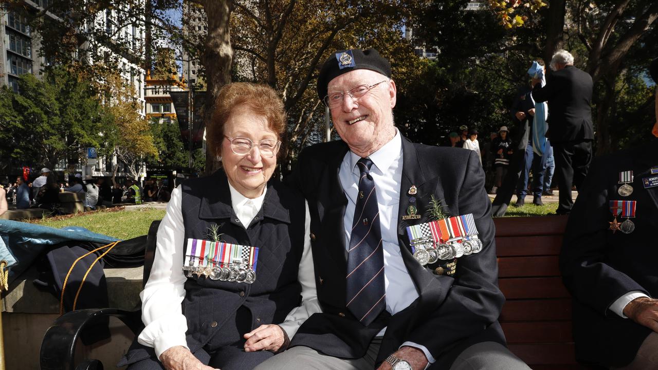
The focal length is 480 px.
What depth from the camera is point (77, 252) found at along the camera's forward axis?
308cm

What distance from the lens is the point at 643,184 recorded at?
7.63 ft

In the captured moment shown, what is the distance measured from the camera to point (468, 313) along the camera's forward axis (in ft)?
6.98

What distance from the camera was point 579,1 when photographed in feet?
64.1

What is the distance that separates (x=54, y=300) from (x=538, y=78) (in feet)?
20.7

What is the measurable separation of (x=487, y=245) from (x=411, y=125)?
2996cm

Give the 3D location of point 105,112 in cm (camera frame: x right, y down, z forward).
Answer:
(-2240, -728, 4762)

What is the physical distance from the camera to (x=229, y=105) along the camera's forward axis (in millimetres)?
2609

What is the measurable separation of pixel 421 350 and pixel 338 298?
1.53 ft

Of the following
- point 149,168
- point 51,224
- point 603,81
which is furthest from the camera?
point 149,168

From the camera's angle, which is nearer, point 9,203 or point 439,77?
point 439,77

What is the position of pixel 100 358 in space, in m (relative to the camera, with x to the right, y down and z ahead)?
(-1.60, 1.22, 3.33)

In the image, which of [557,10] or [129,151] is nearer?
[557,10]

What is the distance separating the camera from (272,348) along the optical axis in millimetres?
2334

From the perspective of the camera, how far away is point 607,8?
17.0 meters

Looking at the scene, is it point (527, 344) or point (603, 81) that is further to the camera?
point (603, 81)

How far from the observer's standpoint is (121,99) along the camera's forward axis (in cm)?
5128

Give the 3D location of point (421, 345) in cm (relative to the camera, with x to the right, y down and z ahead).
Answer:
(41, 71, 209)

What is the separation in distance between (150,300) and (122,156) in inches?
2555

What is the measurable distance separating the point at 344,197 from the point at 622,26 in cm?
2669

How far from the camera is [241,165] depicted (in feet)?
8.37

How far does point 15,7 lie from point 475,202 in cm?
1240

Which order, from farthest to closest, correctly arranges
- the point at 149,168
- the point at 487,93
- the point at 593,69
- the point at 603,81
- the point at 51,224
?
the point at 149,168
the point at 487,93
the point at 603,81
the point at 593,69
the point at 51,224
